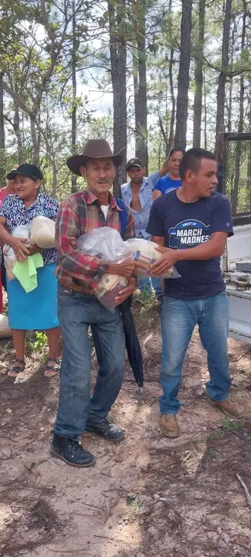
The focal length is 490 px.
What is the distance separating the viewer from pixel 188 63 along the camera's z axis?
8744 millimetres

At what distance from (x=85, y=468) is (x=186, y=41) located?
7.88 meters

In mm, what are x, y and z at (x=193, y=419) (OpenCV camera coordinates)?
(494, 1026, 3554)

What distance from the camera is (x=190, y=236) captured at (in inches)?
119

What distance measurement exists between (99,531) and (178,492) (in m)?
0.51

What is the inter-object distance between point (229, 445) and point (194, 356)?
1567mm

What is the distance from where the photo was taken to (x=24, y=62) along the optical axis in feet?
19.5

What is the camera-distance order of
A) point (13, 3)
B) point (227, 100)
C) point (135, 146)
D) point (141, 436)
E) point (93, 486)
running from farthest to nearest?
1. point (227, 100)
2. point (135, 146)
3. point (13, 3)
4. point (141, 436)
5. point (93, 486)

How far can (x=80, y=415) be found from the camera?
295 cm

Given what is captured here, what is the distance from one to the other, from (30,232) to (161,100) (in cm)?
1257

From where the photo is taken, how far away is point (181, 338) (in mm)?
3178

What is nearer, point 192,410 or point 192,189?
point 192,189

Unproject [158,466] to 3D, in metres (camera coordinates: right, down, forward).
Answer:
(0.21, 1.16, 3.01)

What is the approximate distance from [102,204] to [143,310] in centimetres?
299

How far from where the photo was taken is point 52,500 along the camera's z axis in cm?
274

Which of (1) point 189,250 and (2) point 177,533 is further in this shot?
(1) point 189,250

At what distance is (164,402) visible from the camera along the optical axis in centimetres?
337

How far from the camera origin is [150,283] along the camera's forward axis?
20.4ft

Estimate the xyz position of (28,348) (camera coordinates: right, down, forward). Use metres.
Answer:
(-0.99, 0.72, 4.96)

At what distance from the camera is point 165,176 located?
17.5 ft

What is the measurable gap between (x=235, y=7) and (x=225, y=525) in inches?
572

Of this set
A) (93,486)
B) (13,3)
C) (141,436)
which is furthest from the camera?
(13,3)

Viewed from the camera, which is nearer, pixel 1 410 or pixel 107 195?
pixel 107 195
